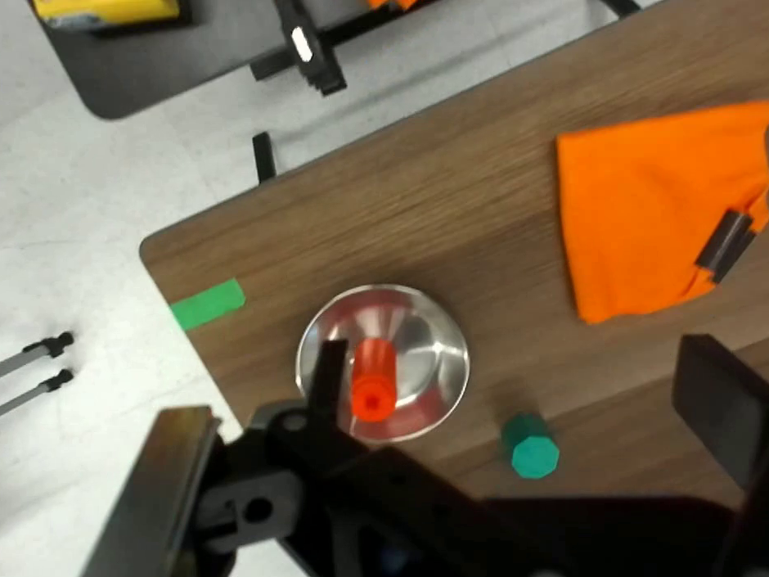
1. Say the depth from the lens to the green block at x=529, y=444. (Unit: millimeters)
486 mm
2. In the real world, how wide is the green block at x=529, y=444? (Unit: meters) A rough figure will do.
0.04 m
